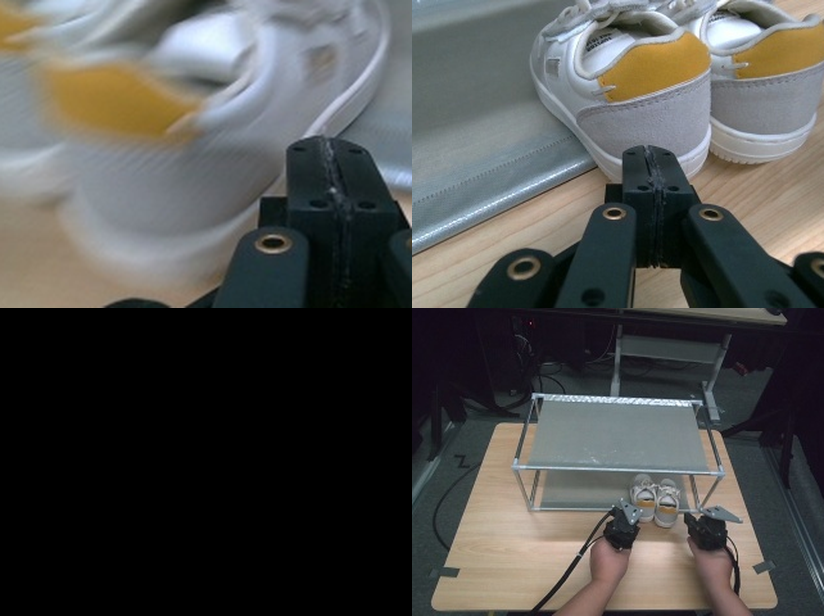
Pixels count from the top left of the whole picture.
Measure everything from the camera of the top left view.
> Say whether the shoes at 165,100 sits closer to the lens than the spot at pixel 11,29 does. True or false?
true
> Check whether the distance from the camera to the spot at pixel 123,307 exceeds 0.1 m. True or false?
false
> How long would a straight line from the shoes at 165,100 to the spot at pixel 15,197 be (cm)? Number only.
12.7
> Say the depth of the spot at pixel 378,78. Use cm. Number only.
18.0
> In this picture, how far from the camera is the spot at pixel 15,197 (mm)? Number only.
189
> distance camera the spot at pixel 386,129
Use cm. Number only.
16.8
